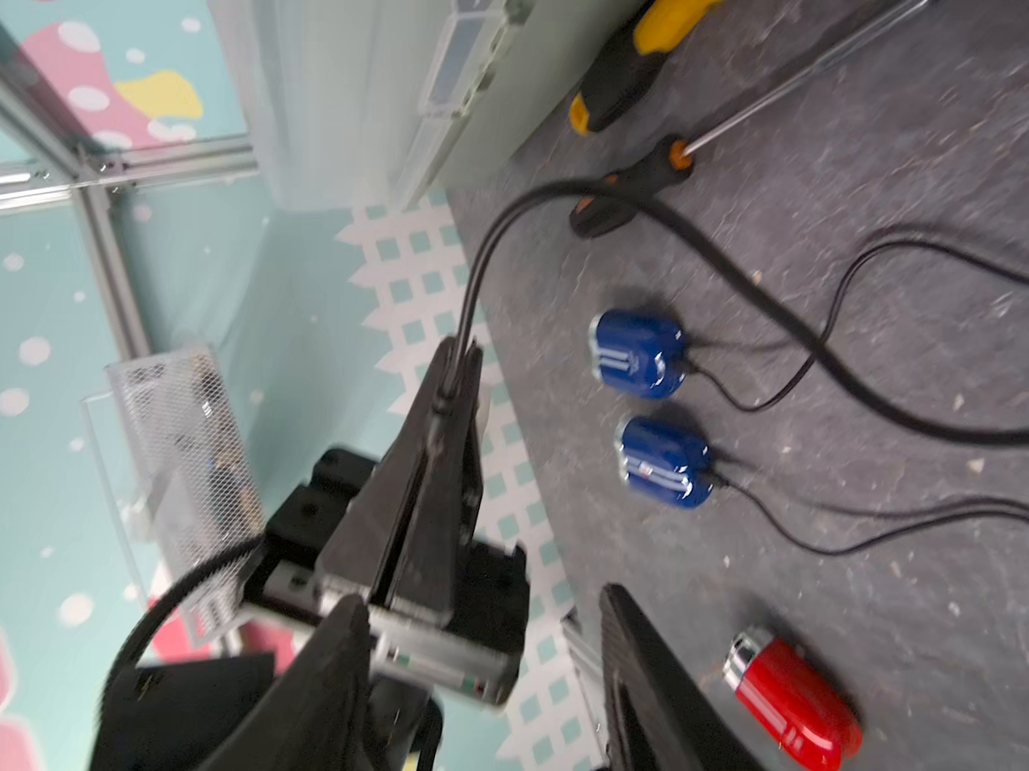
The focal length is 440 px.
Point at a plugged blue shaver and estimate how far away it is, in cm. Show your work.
Location: (663, 456)
Edge pixels: (617, 444), (709, 481)
Apparent span = sqrt((709 - 617)^2 + (481 - 444)^2) = 99 px
Physical span ≈ 6.5 cm
Distance from the camera = focal length * physical span / apparent span = 440 * 6.5 / 99 = 28.9 cm
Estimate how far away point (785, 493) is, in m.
0.254
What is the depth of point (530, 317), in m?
0.475
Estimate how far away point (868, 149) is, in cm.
17.6
